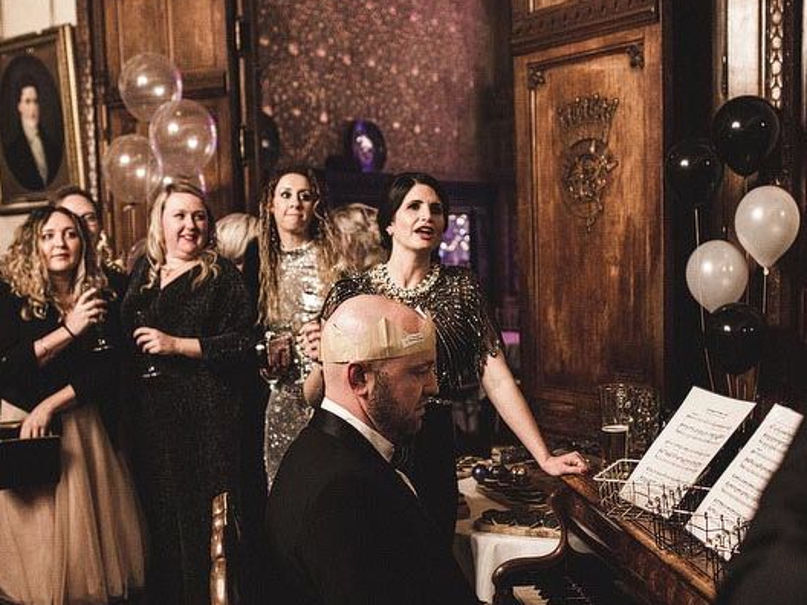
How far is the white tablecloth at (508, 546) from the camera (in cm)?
278.5
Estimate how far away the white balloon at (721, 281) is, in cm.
372.7
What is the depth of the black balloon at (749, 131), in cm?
364.6
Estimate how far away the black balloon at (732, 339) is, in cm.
361.1
